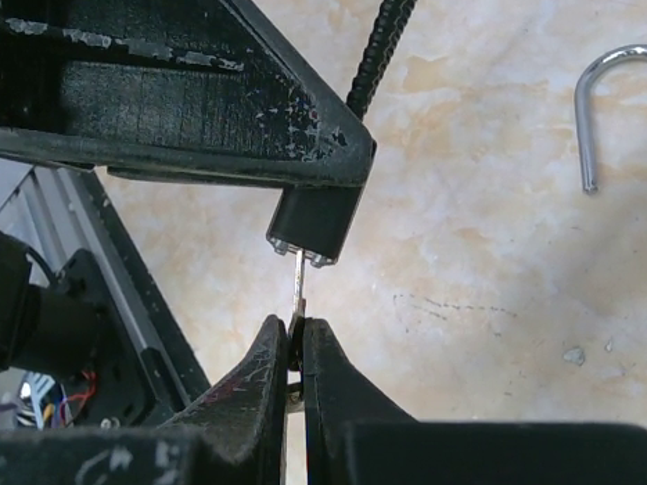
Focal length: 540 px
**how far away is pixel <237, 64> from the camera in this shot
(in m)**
0.118 m

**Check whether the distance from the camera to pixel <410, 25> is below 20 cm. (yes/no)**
no

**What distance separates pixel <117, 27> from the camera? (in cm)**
11.7 cm

